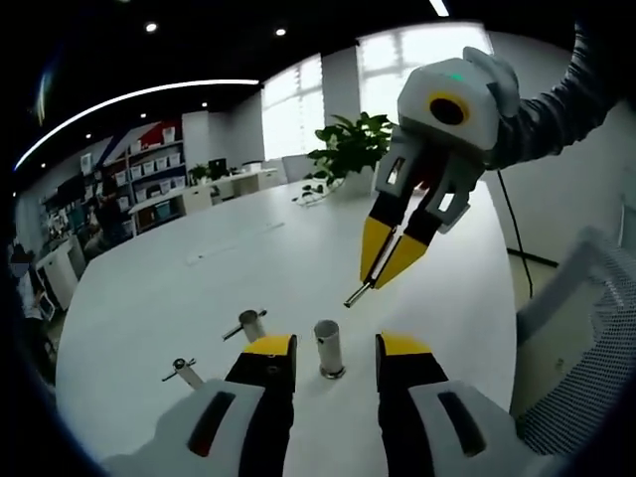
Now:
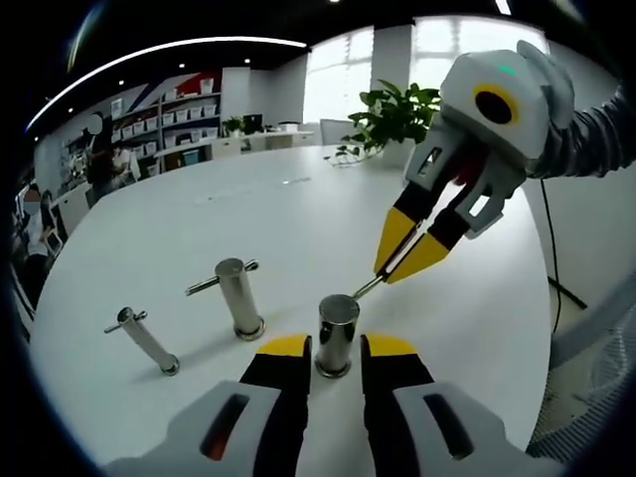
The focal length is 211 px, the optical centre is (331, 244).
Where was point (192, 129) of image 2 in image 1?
[160, 180]
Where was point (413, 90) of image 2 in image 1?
[364, 120]
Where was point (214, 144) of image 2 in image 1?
[184, 194]
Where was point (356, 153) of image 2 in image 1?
[320, 191]
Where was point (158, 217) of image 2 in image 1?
[156, 279]
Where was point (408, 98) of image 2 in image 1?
[360, 127]
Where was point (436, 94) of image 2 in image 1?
[385, 119]
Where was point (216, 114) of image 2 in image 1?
[181, 163]
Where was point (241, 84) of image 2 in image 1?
[202, 129]
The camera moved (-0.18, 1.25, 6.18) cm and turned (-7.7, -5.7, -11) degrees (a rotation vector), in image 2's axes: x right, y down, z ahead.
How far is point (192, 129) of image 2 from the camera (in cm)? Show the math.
In image 1: (160, 180)
Lens distortion: too large to triangulate
Depth by eye ≈ 336.6 cm
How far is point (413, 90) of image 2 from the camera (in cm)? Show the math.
In image 1: (364, 120)
Lens distortion: too large to triangulate
Depth by eye ≈ 59.2 cm
